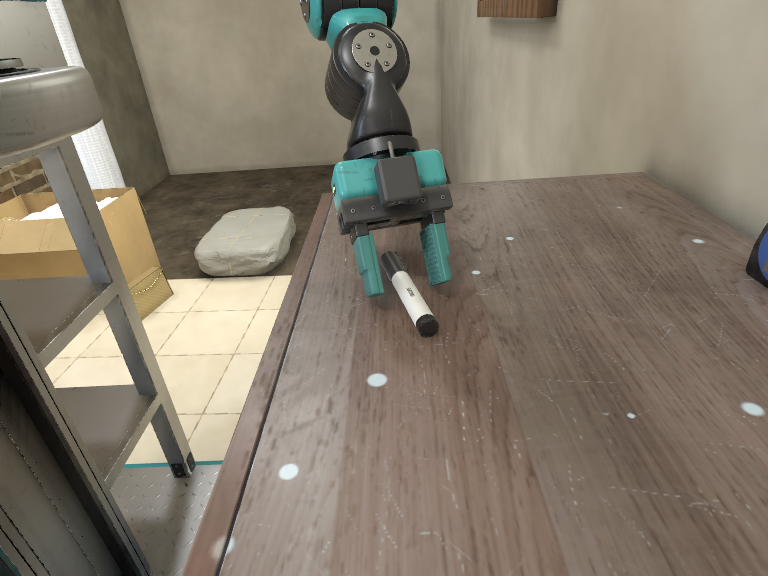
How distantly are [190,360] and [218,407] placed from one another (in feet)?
1.01

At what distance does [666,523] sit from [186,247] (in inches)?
106.16

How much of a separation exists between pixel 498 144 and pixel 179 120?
2.99 meters

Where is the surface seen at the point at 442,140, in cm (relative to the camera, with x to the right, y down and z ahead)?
(45.6, -114.9, 371.5)

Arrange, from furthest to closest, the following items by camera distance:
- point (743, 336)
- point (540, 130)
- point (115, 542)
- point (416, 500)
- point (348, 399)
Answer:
point (540, 130) → point (115, 542) → point (743, 336) → point (348, 399) → point (416, 500)

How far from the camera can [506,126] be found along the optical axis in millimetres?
1566

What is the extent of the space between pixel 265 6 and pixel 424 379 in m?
3.76

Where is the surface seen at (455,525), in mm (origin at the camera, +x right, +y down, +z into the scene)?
(36, 120, 240)

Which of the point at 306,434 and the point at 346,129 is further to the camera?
the point at 346,129

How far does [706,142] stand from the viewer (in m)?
0.56

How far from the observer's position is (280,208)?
8.677ft

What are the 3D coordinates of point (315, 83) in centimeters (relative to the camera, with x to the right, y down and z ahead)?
(-51.9, -155.0, 361.4)

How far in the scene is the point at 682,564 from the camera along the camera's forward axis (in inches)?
8.53

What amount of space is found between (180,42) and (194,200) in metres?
1.20

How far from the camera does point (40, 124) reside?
1.185 feet

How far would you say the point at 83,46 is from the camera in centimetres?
293.7

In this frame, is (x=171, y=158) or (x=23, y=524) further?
(x=171, y=158)

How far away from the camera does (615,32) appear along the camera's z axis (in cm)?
77.5

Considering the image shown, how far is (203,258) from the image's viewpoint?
2209 mm

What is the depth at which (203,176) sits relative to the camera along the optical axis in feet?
12.67

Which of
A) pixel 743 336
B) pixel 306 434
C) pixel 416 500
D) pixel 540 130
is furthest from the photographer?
pixel 540 130

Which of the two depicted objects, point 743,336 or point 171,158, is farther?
point 171,158

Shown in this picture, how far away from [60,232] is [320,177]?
6.670 ft
